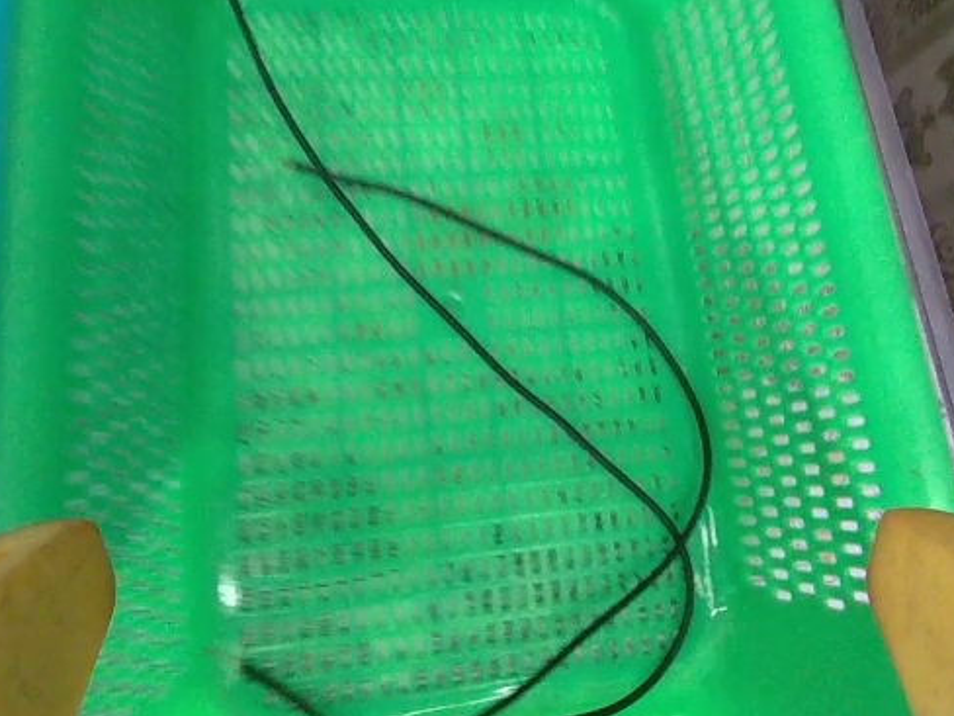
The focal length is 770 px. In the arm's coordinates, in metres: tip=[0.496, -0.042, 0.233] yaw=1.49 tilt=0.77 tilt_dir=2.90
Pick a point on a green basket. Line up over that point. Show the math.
Green basket: at (544, 12)
Going straight down, the gripper lands at: (405, 531)
Gap right in the picture: about 0.060 m
Gap up in the picture: about 0.227 m
Picture right, in the arm's axes = (cos(yaw), sin(yaw)) = (cos(1.49), sin(1.49)) = (0.081, 0.997)
Picture up, in the arm's axes = (-sin(yaw), cos(yaw)) = (-0.997, 0.081)
Move = gap right * picture right + gap up * picture up = 0.060 * (0.081, 0.997) + 0.227 * (-0.997, 0.081) = (-0.221, 0.078) m
Target = tip + move = (0.496, -0.042) + (-0.221, 0.078) = (0.275, 0.036) m
Distance to move = sqrt((-0.221)^2 + 0.078^2) = 0.234 m
Lined up to begin with (within 0.02 m)? 0.234 >= 0.02, so no
